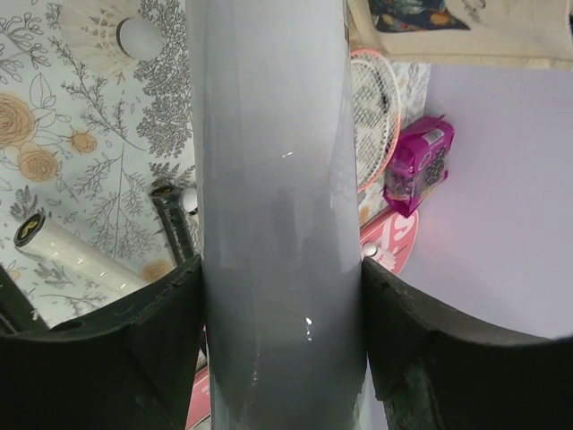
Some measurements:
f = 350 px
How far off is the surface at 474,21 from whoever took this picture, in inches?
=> The camera is separated from the surface at 474,21 by 13.3 inches.
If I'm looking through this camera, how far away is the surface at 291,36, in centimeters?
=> The distance between the lens and the surface at 291,36 is 10.9 centimeters.
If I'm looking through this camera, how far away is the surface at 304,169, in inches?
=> The surface at 304,169 lies at roughly 4.4 inches from the camera.
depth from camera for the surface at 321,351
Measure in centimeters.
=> From the lens, the surface at 321,351 is about 11.4 centimeters away.
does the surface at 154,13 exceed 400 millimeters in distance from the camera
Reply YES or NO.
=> NO
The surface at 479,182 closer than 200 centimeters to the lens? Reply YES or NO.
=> YES
